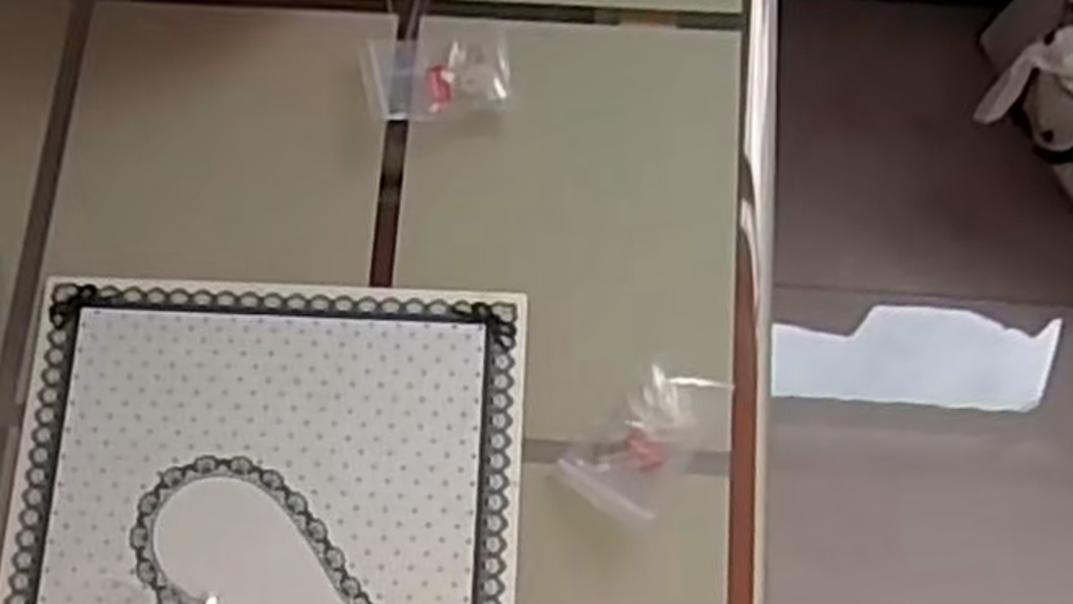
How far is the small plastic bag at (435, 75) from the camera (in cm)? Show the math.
Endpoints: (363, 81), (511, 80)
Physical size ≈ 9.4 cm
Size in pixels = √((511 − 363)² + (81 − 80)²) = 148 px
Focal length ≈ 1160 px
Depth = focal length × physical size ÷ size in pixels = 1160 × 9.4 ÷ 148 = 73.7 cm
